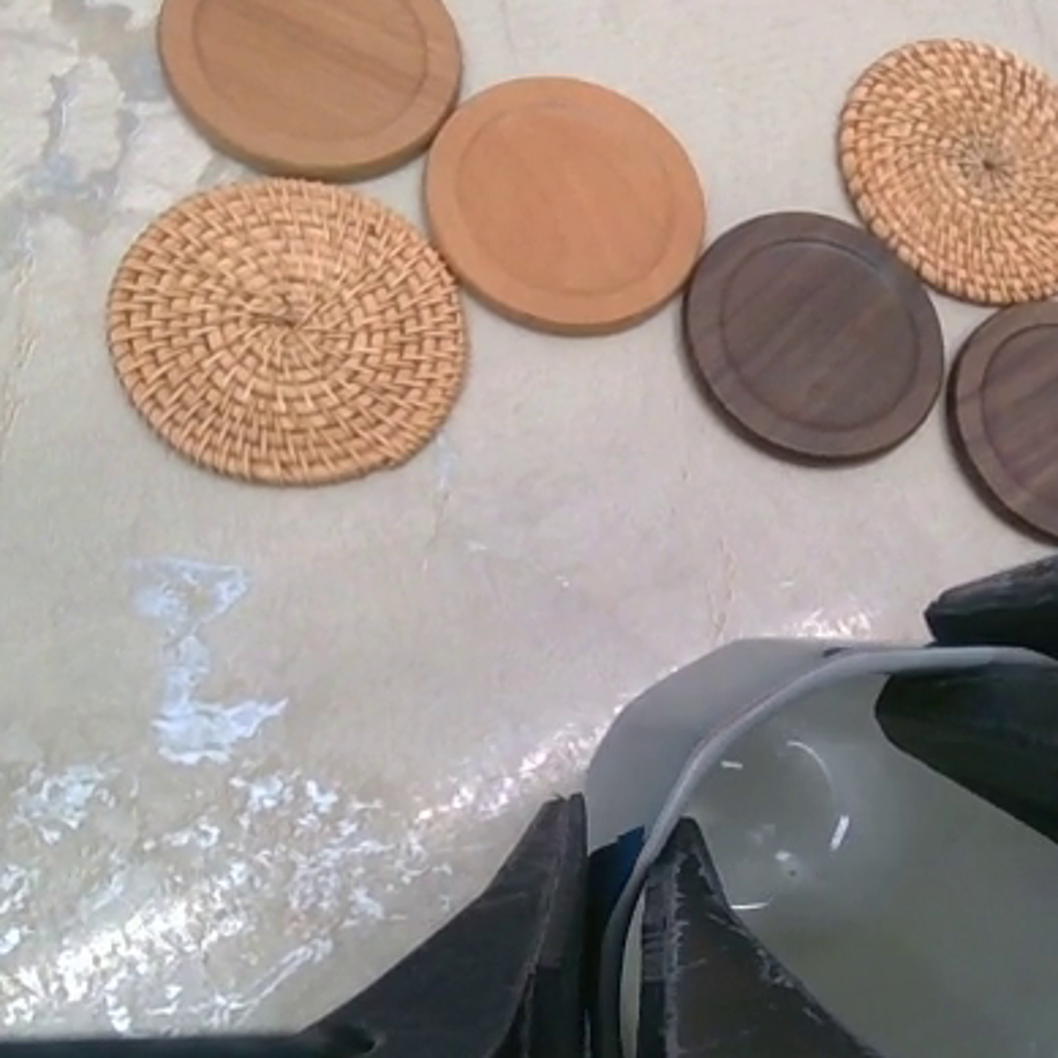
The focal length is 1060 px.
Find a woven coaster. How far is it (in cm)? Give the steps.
Position in the image: (289, 338)
Endpoints: (110, 331), (463, 331)
Apparent size = 463 - 110 = 353 px
Actual size ≈ 9.8 cm
Distance from the camera = focal length * actual size / apparent size = 1060 * 9.8 / 353 = 29.4 cm
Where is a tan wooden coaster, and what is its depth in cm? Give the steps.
Position in the image: (300, 85)
Endpoints: (172, 88), (458, 88)
Apparent size = 458 - 172 = 286 px
Actual size ≈ 8.5 cm
Distance from the camera = focal length * actual size / apparent size = 1060 * 8.5 / 286 = 31.5 cm
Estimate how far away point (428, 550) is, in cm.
30.8
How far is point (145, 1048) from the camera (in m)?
0.033
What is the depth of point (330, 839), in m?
0.285
